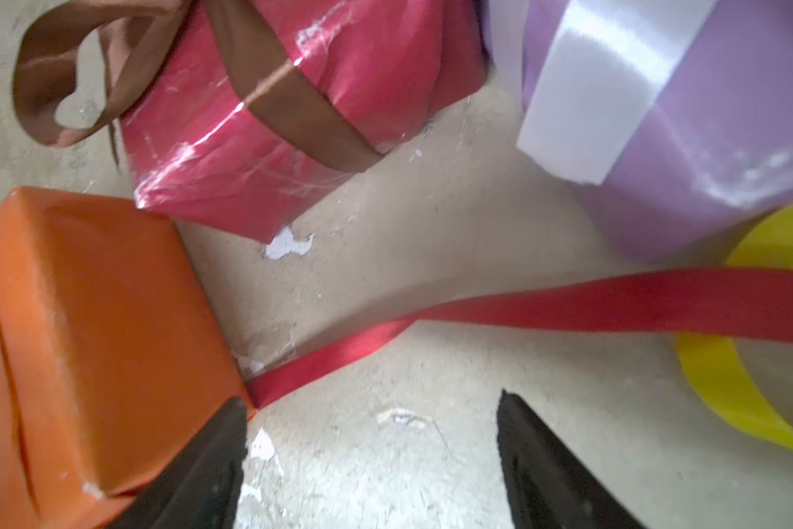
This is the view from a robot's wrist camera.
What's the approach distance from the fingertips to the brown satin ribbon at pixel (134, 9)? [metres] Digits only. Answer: 0.084
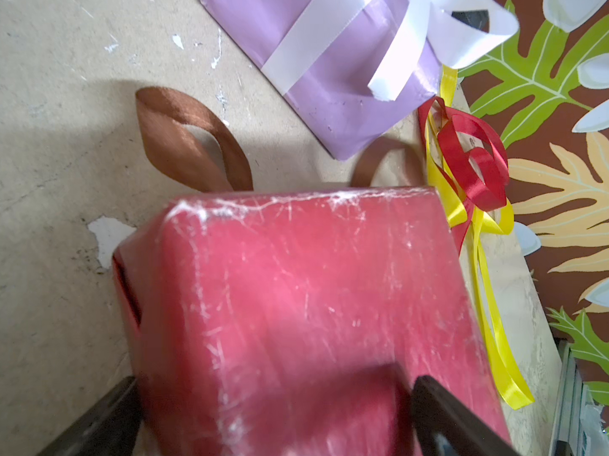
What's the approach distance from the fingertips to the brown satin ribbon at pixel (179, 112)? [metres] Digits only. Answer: 0.084
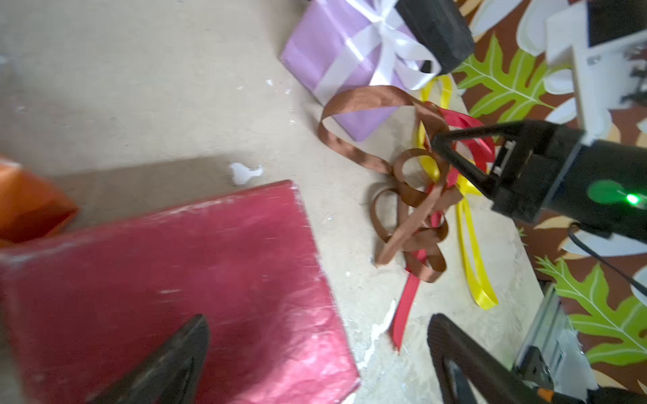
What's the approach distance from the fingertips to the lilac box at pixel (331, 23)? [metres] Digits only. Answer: 0.204
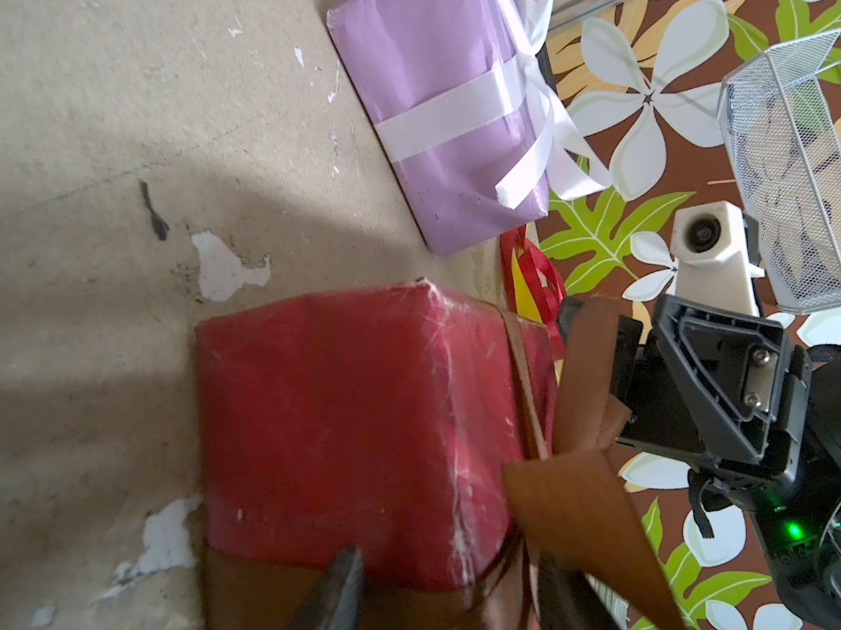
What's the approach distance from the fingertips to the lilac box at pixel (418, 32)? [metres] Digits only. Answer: 0.189
